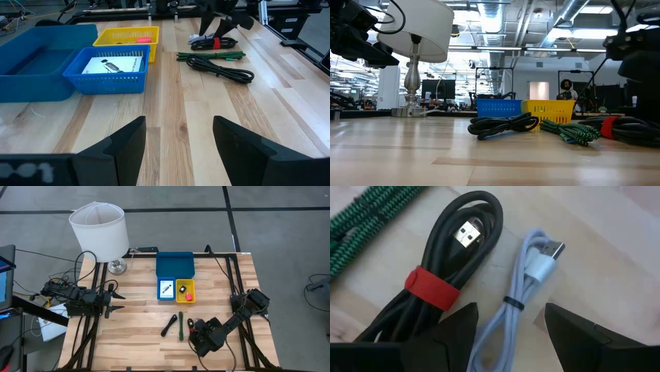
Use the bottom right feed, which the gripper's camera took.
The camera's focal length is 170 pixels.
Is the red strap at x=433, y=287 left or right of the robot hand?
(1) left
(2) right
(1)

